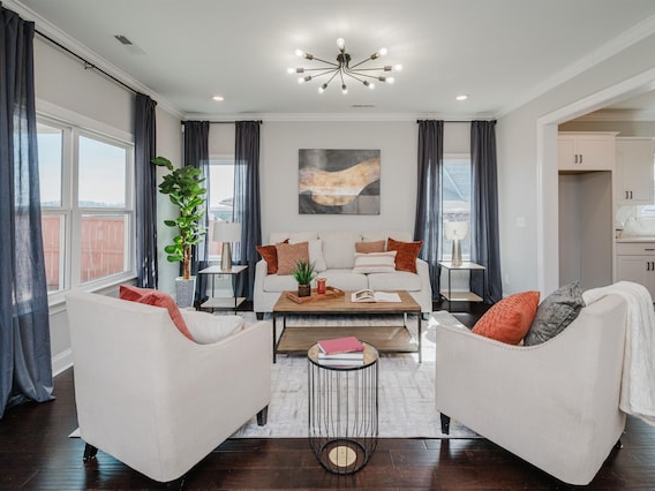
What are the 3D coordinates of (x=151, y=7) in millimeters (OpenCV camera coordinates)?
(-1272, -1726, 2649)

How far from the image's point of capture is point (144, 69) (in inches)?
148

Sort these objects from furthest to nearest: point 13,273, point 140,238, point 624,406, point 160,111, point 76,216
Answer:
point 160,111
point 140,238
point 76,216
point 13,273
point 624,406

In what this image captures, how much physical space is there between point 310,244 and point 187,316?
3041 millimetres

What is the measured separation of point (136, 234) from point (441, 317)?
3.69 metres

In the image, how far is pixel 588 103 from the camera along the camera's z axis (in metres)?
3.45

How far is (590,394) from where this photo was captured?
1.42 metres

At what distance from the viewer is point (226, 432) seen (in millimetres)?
1818

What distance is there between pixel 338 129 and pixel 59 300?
13.3 ft

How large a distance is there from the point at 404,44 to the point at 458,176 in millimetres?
2763

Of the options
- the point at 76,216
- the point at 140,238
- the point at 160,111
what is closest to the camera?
the point at 76,216

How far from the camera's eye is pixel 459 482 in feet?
5.52

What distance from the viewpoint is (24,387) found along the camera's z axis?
2.43 metres

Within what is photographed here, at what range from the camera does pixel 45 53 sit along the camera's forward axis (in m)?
2.89

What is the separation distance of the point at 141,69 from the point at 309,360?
357cm

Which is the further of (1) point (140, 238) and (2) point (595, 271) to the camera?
(2) point (595, 271)

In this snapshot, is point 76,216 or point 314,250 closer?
point 76,216

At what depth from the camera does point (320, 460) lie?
6.03 ft

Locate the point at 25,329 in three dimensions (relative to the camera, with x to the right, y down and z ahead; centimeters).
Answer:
(-202, 56, 248)

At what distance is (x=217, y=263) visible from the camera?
5.53 m

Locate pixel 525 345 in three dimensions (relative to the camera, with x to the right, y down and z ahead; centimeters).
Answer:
(102, 51, 184)

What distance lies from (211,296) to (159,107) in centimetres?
268

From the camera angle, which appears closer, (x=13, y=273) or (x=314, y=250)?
(x=13, y=273)
